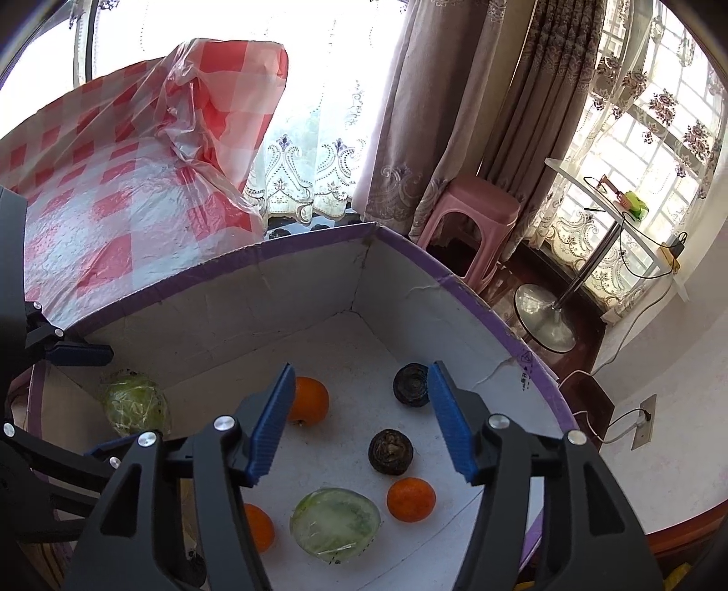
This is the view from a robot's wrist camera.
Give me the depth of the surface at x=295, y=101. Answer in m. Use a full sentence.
The surface at x=295, y=101 lies at roughly 0.726 m from the camera.
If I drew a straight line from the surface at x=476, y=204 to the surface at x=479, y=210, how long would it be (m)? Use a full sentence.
The vector from the surface at x=476, y=204 to the surface at x=479, y=210 has a length of 0.024 m.
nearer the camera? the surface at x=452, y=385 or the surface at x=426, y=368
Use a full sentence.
The nearer to the camera, of the surface at x=452, y=385 and the surface at x=426, y=368, is the surface at x=452, y=385.
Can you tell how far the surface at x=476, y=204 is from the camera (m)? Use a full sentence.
The image puts the surface at x=476, y=204 at a depth of 0.889 m.
